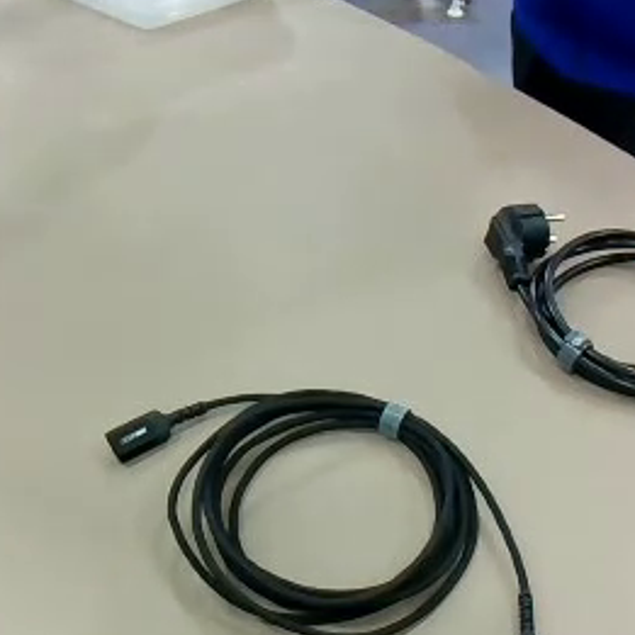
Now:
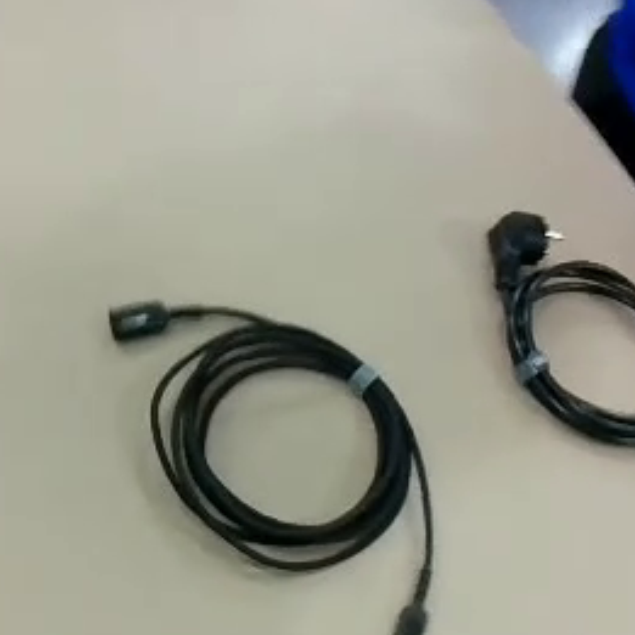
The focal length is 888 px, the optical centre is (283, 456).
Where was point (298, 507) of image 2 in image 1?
[358, 572]
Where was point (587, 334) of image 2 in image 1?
[626, 304]
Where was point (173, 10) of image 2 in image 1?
[111, 143]
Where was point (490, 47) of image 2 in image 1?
[434, 75]
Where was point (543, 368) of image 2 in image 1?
[586, 346]
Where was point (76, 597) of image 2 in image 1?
out of view
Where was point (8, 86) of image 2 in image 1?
out of view
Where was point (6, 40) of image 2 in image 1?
out of view
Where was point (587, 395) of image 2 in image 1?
out of view
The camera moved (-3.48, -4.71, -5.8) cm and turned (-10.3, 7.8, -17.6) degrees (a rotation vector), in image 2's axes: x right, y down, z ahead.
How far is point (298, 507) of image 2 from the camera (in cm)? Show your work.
Match in image 1: (358, 572)
Lens distortion: small
Corrected for the turn = (358, 572) rotated by (10.3, -7.8, 17.6) degrees = (224, 413)
Shift in y = 413 - 507 = -94 px
Pixels from centre = 413 - 456 = -43 px
Depth = (focal length · move down - pixels from centre · move ahead) / shift = (888 · (-4.71) - (-43) · (-5.8)) / (-94) = (-4182.48 - 249.4) / (-94) = -4431.88 / (-94) = 47.1 cm
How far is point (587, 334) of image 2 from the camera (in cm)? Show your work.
Match in image 1: (626, 304)
Lens distortion: too large to triangulate
Estimated depth ≈ 58.7 cm
